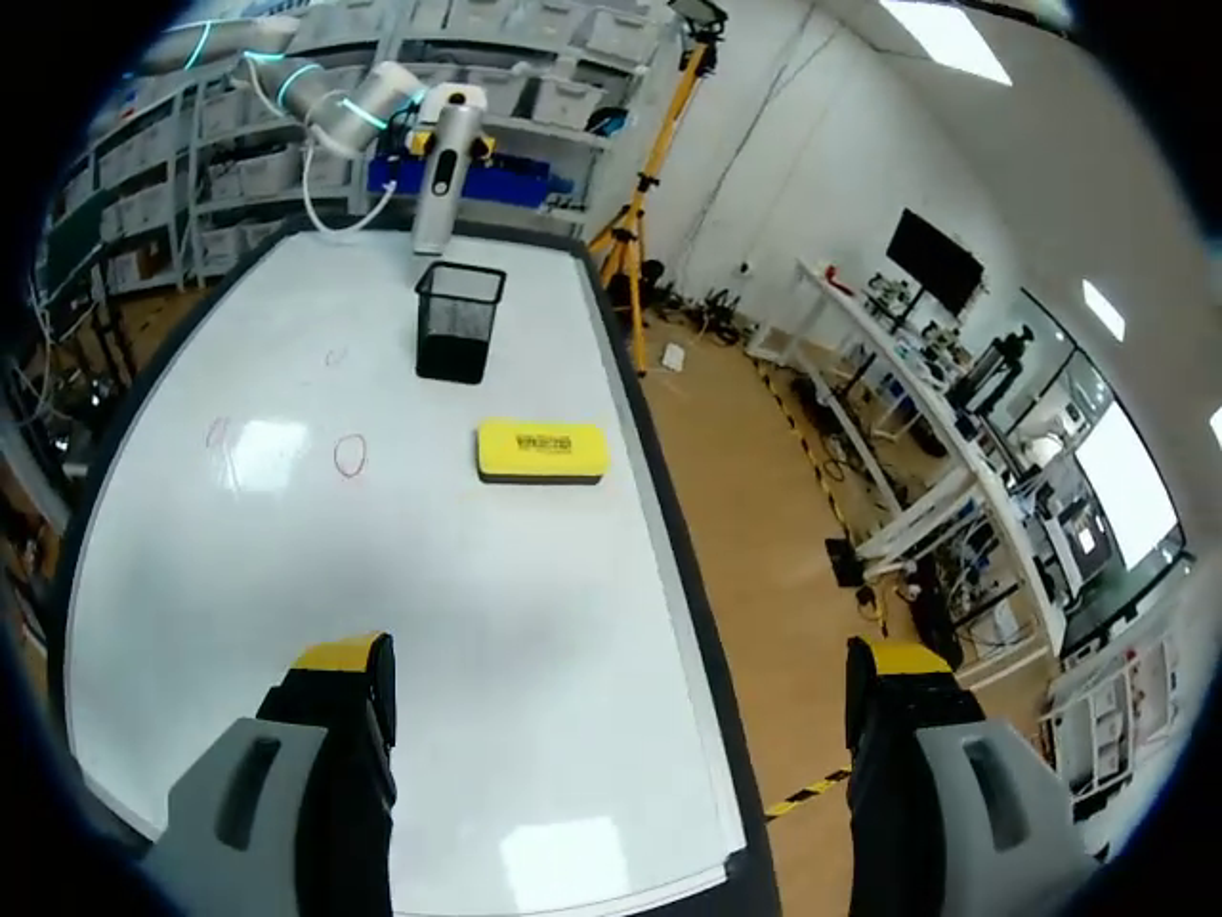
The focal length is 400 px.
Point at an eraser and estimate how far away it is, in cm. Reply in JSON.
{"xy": [543, 451], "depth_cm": 32.4}
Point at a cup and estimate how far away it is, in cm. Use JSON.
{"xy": [459, 321], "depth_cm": 32.3}
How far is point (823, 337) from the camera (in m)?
3.198
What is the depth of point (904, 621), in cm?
148.4
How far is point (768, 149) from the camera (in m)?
1.859
